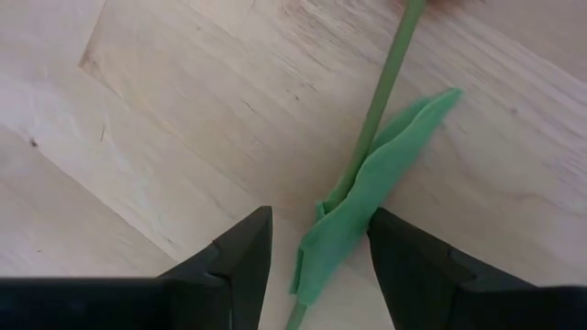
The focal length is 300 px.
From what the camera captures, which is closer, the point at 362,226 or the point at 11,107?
the point at 362,226

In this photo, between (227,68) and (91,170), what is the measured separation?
7.6cm

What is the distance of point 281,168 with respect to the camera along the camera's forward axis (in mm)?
106

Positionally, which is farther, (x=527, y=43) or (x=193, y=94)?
(x=193, y=94)

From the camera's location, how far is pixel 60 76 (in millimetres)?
122

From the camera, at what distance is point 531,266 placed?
0.302 feet

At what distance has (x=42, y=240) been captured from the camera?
139 mm

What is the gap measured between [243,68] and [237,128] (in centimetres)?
2.1

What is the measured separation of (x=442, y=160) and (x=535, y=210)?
0.101ft

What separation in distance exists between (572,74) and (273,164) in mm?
93

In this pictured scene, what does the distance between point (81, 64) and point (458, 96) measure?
0.141 metres

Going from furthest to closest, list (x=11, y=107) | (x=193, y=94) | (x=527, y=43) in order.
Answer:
(x=11, y=107) → (x=193, y=94) → (x=527, y=43)

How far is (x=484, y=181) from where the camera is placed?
92 millimetres

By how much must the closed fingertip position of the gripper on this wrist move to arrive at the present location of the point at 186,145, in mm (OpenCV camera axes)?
(-52, -27, 5)

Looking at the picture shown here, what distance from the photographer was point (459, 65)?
3.49 inches

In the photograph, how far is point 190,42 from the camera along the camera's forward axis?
0.107 m

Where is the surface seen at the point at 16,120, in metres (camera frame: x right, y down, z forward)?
(-0.125, -0.020, 0.131)

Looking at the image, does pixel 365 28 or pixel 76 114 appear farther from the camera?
pixel 76 114

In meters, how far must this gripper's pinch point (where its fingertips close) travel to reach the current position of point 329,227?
0.009

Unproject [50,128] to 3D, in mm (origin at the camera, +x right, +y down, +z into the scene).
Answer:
(-106, -16, 128)

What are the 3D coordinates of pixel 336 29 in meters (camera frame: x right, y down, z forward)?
(0.013, -0.044, 0.095)

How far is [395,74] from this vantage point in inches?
3.66

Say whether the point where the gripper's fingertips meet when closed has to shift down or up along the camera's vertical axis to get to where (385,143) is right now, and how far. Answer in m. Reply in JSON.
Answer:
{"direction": "up", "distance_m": 0.026}

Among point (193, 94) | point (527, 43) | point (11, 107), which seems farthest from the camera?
point (11, 107)

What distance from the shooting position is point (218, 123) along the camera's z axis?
0.358 ft

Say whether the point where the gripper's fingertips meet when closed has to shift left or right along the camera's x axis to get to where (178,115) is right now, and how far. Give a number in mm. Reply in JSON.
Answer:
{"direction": "left", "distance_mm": 55}

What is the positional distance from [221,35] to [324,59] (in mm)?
38
